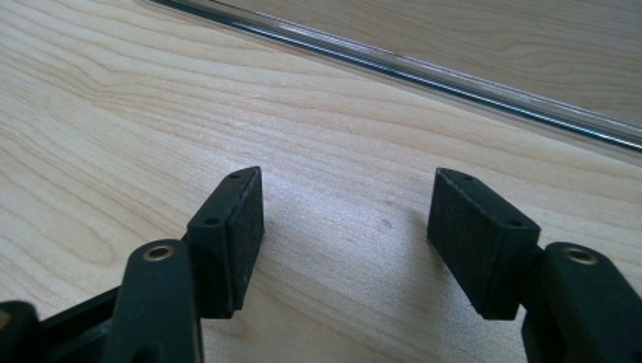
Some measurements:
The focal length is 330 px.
Prompt: How far off is point (444, 127) from whoever took this picture? Answer in a sentence.
Response: From the lens, point (444, 127) is about 5.0 inches away.

Prompt: How far apart are point (444, 127) and point (497, 139) in real space, point to point? Answer in a sentence.
Response: The actual distance between point (444, 127) and point (497, 139) is close to 0.8 inches.

Prompt: Work out how far point (380, 176) is from point (458, 212). Answer in a sentence.
Response: Between point (380, 176) and point (458, 212), the distance is 1.7 inches.

Prompt: Need depth of point (497, 139) from the camera. Answer in a sentence.
Response: Looking through the camera, point (497, 139) is about 4.9 inches away.

Prompt: For this image, determine the depth of point (380, 176). Answer in a sentence.
Response: The distance between the lens and point (380, 176) is 4.6 inches.

Prompt: in the picture how much farther away point (627, 244) is than point (458, 212)
Answer in a sentence.
Response: The front-to-back separation from point (458, 212) back to point (627, 244) is 1.1 inches.

Prompt: What's the camera's distance to point (18, 21)? Answer in a sentence.
Response: The estimated depth of point (18, 21) from the camera is 6.3 inches.

Prompt: Checking: how far is point (171, 150) from my camera right now? Answer in a sentence.
Response: From the lens, point (171, 150) is about 4.8 inches away.

